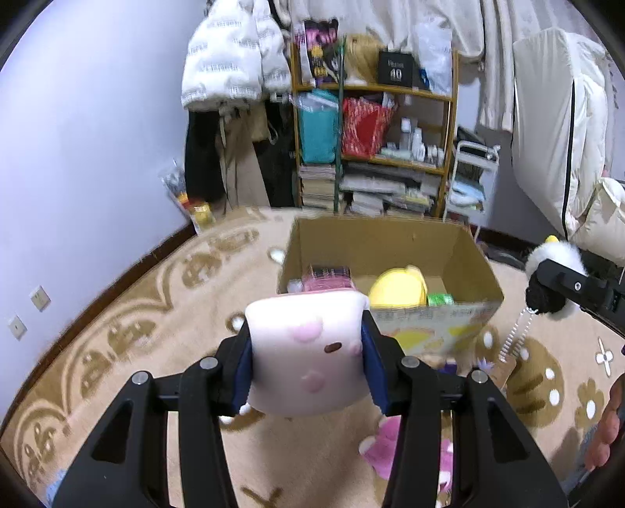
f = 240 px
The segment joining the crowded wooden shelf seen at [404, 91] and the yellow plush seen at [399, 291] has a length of 86.3 cm.
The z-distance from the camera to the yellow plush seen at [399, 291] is 27.9 cm.
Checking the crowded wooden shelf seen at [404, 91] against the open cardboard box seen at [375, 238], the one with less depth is the open cardboard box.
